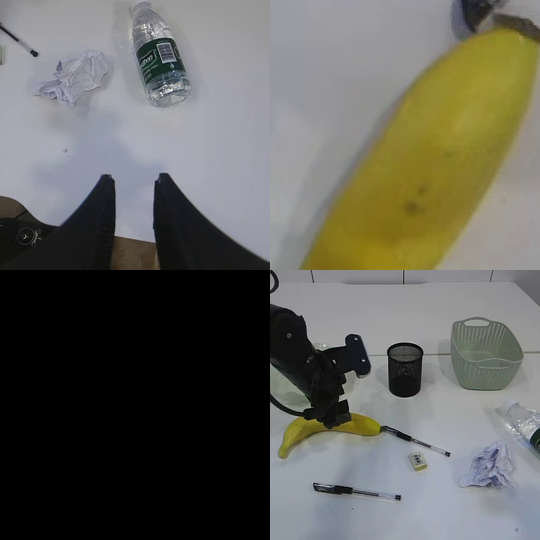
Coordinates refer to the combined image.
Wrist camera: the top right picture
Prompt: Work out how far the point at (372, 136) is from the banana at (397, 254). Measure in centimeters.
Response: Estimated: 5.0cm.

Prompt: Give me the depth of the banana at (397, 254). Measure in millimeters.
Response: 154mm.

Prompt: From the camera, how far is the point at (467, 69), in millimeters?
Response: Roughly 158mm.

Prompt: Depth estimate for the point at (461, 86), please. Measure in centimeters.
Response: 15.7cm or so.

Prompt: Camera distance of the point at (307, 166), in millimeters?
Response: I'd say 198mm.

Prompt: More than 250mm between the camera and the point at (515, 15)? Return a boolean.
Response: false

